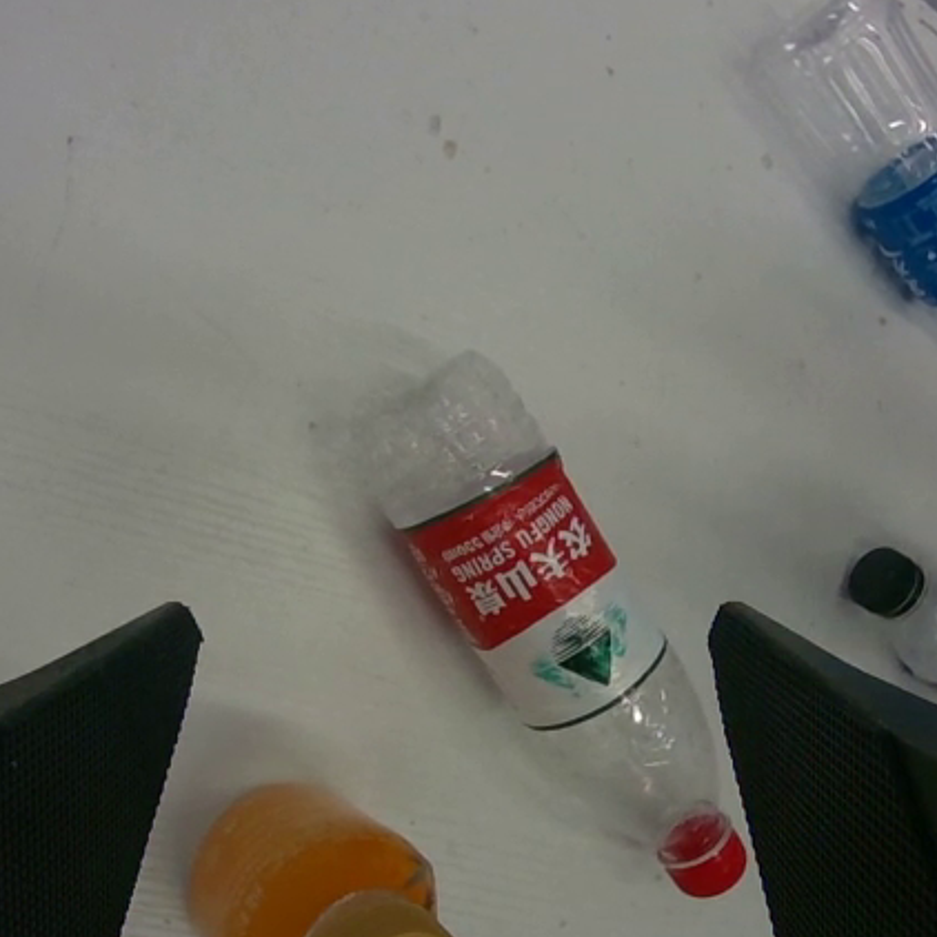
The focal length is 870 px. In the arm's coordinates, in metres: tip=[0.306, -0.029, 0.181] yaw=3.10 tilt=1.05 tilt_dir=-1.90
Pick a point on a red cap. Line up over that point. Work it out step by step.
Red cap: pixel (702, 855)
Going straight down, the gripper lands at: (238, 652)
Gap right in the image ≈ 0.172 m
Gap up in the image ≈ -0.078 m
Image right, in the arm's axes = (cos(yaw), sin(yaw)) = (cos(3.10), sin(3.10)) = (-0.999, 0.042)
Image up, in the arm's axes = (-sin(yaw), cos(yaw)) = (-0.042, -0.999)
Move = gap right × image right + gap up × image up = 0.172 × (-0.999, 0.042) + (-0.078) × (-0.042, -0.999) = (-0.169, 0.085) m
Goal = tip + move = (0.306, -0.029) + (-0.169, 0.085) = (0.137, 0.056) m
Length of the move = √((-0.169)² + 0.085²) = 0.189 m
Already lined up (within 0.02 m)? 0.189 ≥ 0.02, so no
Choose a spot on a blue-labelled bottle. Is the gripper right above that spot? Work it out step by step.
Blue-labelled bottle: pixel (922, 189)
Going straight down, the gripper lands at: (238, 652)
Gap right in the image ≈ 0.305 m
Gap up in the image ≈ 0.223 m
Image right, in the arm's axes = (cos(yaw), sin(yaw)) = (cos(3.10), sin(3.10)) = (-0.999, 0.042)
Image up, in the arm's axes = (-sin(yaw), cos(yaw)) = (-0.042, -0.999)
Move = gap right × image right + gap up × image up = 0.305 × (-0.999, 0.042) + 0.223 × (-0.042, -0.999) = (-0.314, -0.210) m
Goal = tip + move = (0.306, -0.029) + (-0.314, -0.210) = (-0.008, -0.239) m
Length of the move = √((-0.314)² + (-0.210)²) = 0.378 m
Lined up (within 0.02 m)? 0.378 ≥ 0.02, so no
